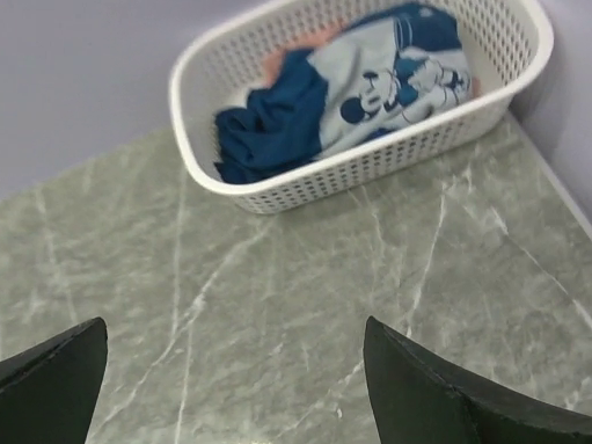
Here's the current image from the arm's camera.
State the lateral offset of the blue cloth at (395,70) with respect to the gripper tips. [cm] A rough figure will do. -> 14 right
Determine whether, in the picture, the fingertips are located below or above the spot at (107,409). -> above
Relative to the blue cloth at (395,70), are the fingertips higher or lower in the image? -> lower
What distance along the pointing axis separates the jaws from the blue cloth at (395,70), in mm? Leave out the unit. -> 353
